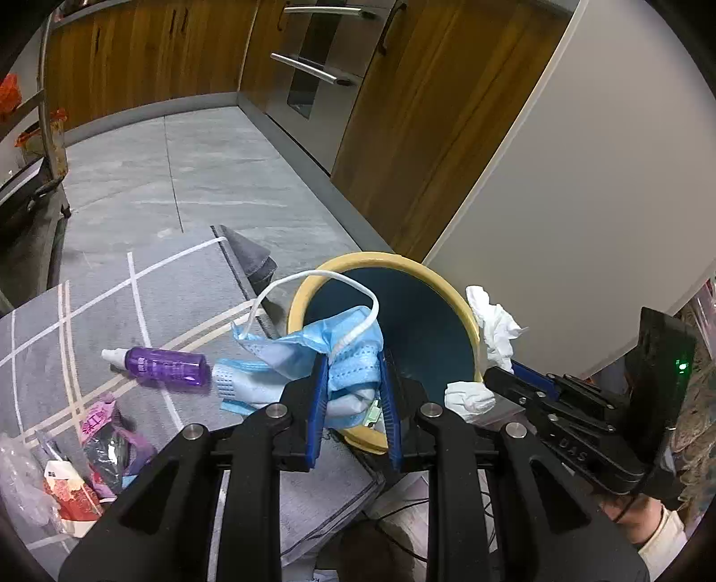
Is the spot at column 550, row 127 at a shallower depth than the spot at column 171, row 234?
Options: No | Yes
Yes
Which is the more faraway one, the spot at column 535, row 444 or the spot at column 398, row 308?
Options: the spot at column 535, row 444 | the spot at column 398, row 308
the spot at column 398, row 308
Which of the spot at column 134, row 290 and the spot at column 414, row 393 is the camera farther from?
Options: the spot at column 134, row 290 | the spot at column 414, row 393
the spot at column 134, row 290
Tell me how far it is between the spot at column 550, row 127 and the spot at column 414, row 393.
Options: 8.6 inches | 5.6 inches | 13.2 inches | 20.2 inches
13.2 inches
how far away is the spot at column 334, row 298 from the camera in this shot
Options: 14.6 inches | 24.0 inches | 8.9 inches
14.6 inches
